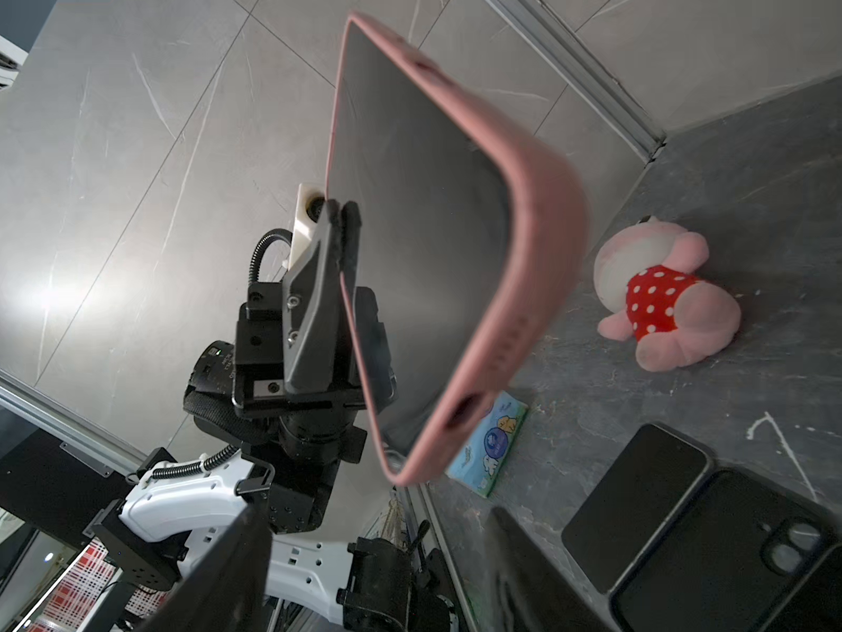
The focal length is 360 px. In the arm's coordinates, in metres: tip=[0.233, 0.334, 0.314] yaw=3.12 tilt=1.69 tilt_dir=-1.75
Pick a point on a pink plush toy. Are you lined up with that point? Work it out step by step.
Pink plush toy: pixel (664, 299)
Going straight down, the gripper lands: below the image
Error right in the image: about 0.169 m
Error up in the image: about 0.264 m
Image right, in the arm's axes = (cos(yaw), sin(yaw)) = (cos(3.12), sin(3.12)) = (-1.000, 0.022)
Image up, in the arm's axes = (-sin(yaw), cos(yaw)) = (-0.022, -1.000)
Move = error right * image right + error up * image up = 0.169 * (-1.000, 0.022) + 0.264 * (-0.022, -1.000) = (-0.175, -0.260) m
Goal = tip + move = (0.233, 0.334) + (-0.175, -0.260) = (0.058, 0.074) m
Distance to move = sqrt((-0.175)^2 + (-0.260)^2) = 0.313 m
Lined up (within 0.02 m)? 0.313 >= 0.02, so no
